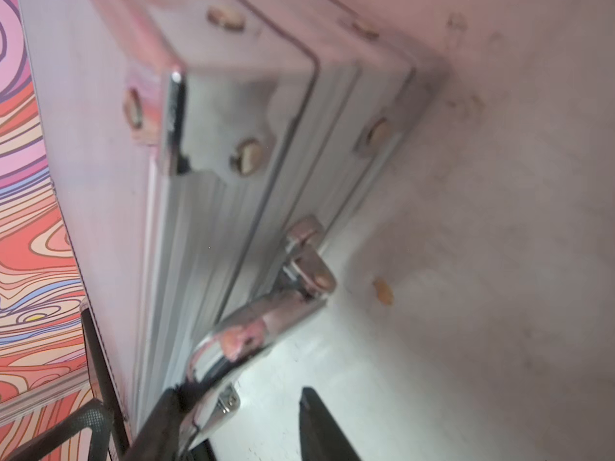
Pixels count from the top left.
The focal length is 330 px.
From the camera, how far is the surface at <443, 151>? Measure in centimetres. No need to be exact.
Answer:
Around 8cm.
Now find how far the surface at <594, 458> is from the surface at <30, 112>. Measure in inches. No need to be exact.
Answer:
Roughly 20in.
